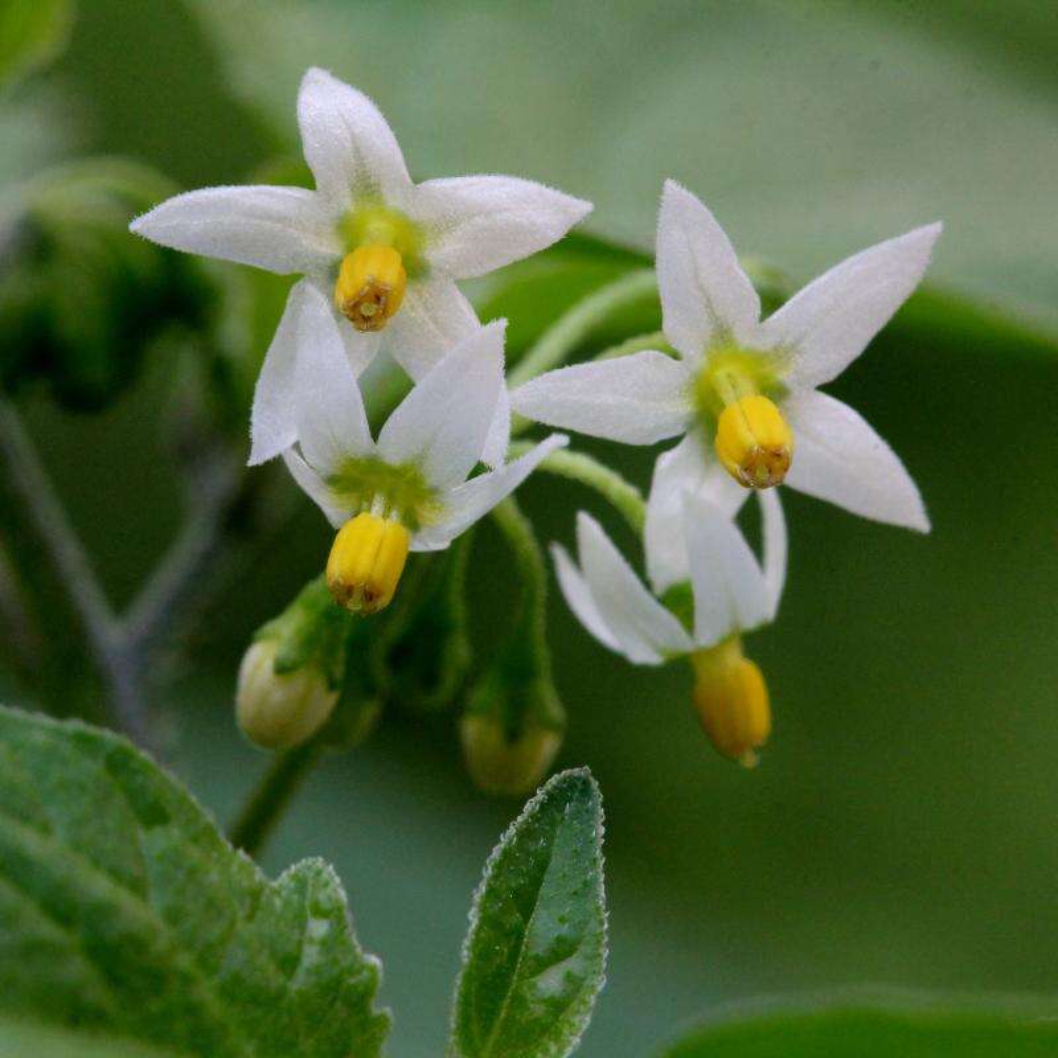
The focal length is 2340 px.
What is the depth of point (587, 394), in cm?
4.6
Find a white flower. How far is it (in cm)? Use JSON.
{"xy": [365, 247], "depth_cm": 4.8}
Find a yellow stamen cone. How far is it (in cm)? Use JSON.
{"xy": [366, 562], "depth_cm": 4.6}
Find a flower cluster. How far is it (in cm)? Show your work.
Location: (470, 406)
Edges: (146, 214), (926, 525)
Span in pixels = √((926 − 146)² + (525 − 214)²) = 840 px
True span ≈ 1.7 cm
Distance = focal length × true span / span in pixels = 2340 × 1.7 / 840 = 4.7 cm
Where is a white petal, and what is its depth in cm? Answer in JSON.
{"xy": [247, 226], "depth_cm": 4.7}
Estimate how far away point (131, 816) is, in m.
0.04
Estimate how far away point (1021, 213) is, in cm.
6.5
